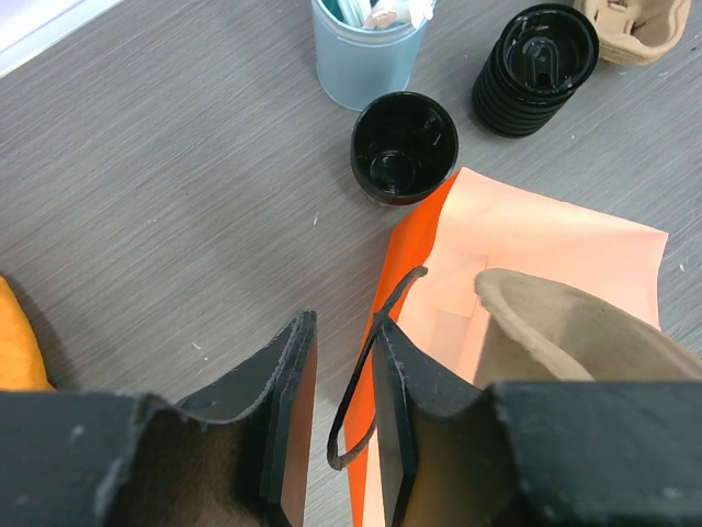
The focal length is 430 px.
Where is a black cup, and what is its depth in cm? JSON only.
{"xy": [406, 136], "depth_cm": 40.9}
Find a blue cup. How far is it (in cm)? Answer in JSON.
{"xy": [364, 65], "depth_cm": 38.2}
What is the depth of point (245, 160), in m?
0.477
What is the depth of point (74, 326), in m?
0.466
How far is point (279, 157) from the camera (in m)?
0.478
